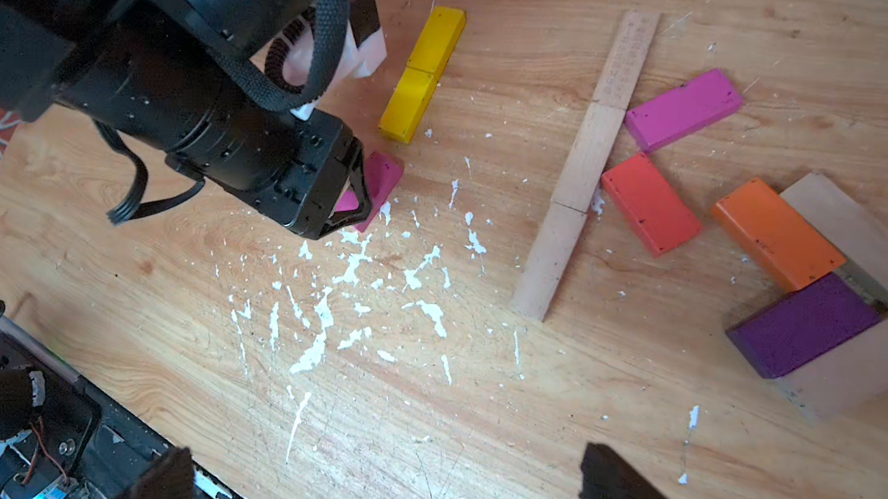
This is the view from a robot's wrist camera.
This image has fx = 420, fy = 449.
(1) If the photo is flipped horizontally, on which side of the gripped yellow block at (447,19) would the red block at (662,220) appear: left or right?
Solution: left
(2) From the camera, which is not to the right of the other, the magenta block at (707,99) or the gripped yellow block at (447,19)?
Solution: the gripped yellow block
(3) Does hugging the left side of the frame give less or more clearance from the magenta block at (707,99) than hugging the right side?
Solution: more
